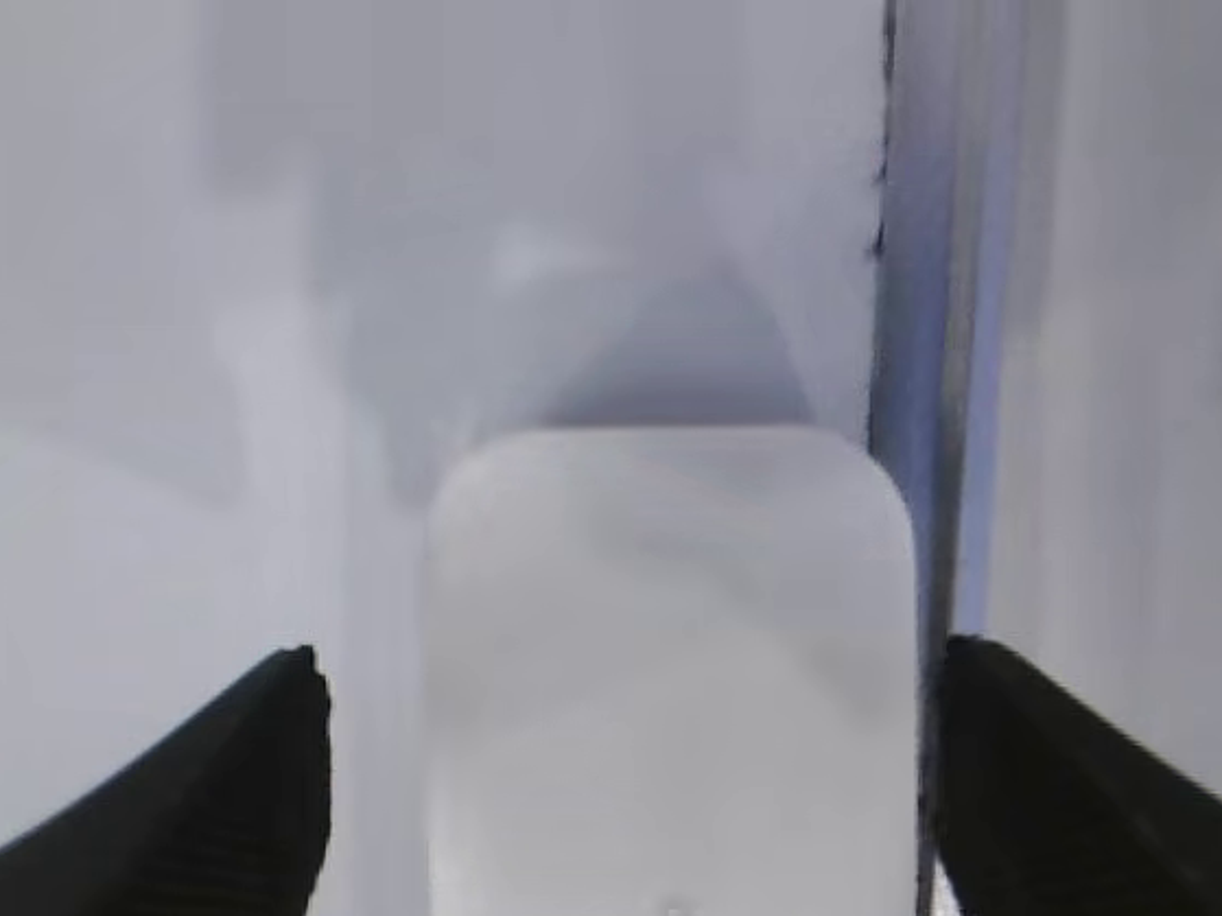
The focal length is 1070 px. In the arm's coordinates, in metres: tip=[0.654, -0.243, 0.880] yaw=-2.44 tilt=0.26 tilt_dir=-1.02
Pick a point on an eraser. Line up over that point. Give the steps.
Eraser: pixel (665, 744)
Where the gripper would land: (620, 656)
Error right in the picture ≈ 0.005 m
Error up in the picture ≈ -0.012 m
Picture right, in the arm's axes = (cos(yaw), sin(yaw)) = (cos(-2.44), sin(-2.44)) = (-0.764, -0.645)
Picture up, in the arm's axes = (-sin(yaw), cos(yaw)) = (0.645, -0.764)
Move = error right · picture right + error up · picture up = 0.005 · (-0.764, -0.645) + (-0.012) · (0.645, -0.764) = (-0.012, 0.006) m
New position = tip + move = (0.654, -0.243) + (-0.012, 0.006) = (0.642, -0.237) m
Distance to move = √((-0.012)² + 0.006²) = 0.013 m
Lined up already (within 0.02 m)? 0.013 < 0.02, so yes
